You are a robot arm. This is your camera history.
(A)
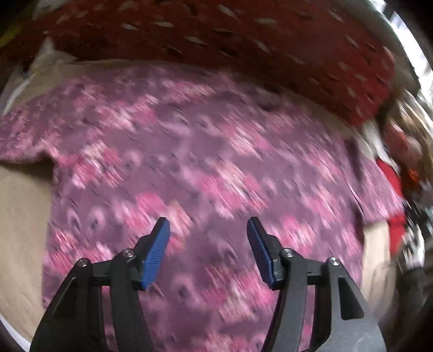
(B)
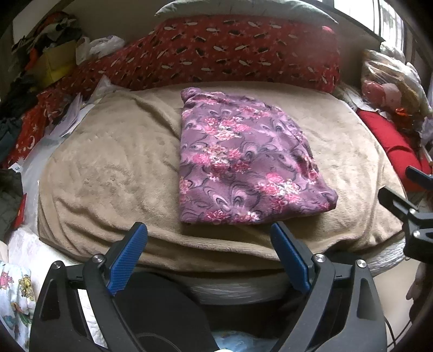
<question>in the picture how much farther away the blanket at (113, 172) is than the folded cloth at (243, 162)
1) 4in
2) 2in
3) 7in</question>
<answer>2</answer>
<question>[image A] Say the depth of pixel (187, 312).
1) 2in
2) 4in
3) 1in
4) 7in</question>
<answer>2</answer>
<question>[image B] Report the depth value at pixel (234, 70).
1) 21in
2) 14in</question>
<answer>1</answer>
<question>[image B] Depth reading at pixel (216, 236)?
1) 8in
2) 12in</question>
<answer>1</answer>
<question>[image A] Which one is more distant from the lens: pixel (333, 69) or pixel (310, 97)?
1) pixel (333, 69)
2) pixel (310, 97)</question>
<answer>2</answer>
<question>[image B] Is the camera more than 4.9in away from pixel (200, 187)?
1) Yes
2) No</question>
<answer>1</answer>
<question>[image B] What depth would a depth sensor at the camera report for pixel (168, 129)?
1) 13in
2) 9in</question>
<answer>1</answer>
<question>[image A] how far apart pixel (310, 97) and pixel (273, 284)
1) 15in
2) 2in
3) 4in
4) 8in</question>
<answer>1</answer>
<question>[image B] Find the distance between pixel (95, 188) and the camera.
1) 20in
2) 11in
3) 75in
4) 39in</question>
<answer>2</answer>
